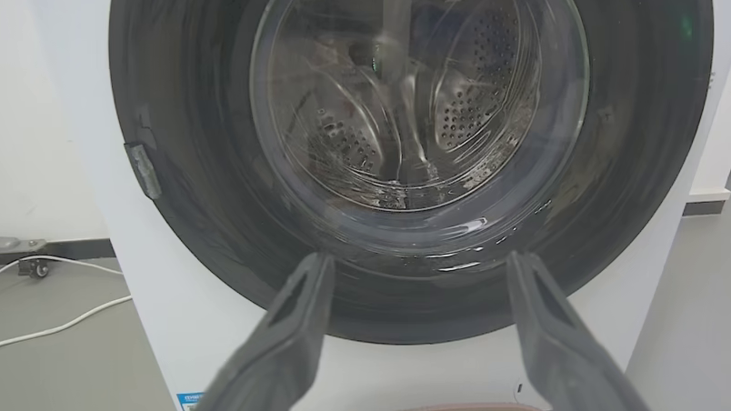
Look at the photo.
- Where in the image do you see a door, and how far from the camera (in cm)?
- (638, 105), 37.3 cm
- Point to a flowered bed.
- Not in this picture
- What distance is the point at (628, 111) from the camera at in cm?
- 37.8 cm
